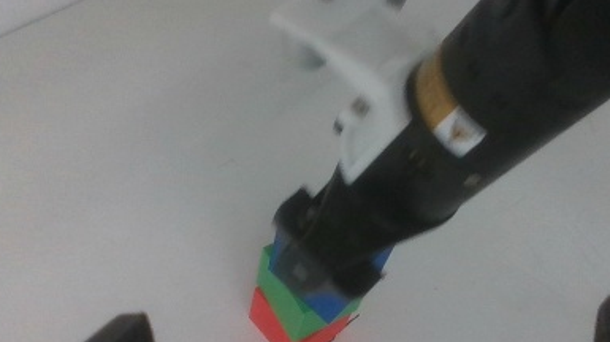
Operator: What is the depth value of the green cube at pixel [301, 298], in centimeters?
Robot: 42.4 cm
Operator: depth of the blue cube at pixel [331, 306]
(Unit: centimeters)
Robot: 42.8 cm
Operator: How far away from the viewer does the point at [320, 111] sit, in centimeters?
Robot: 64.1 cm
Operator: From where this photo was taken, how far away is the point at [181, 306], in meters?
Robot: 0.526 m
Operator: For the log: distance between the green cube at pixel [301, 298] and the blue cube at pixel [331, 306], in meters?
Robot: 0.019 m
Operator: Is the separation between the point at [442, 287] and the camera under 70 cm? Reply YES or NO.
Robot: YES
